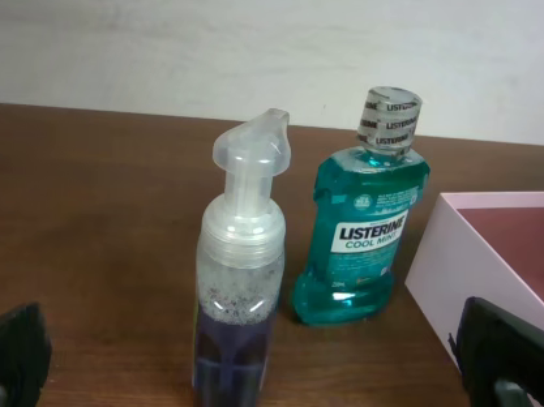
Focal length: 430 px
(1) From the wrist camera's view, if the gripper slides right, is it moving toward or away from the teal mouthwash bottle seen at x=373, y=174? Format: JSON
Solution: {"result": "toward"}
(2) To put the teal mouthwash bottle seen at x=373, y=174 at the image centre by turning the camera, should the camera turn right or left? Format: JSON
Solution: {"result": "right"}
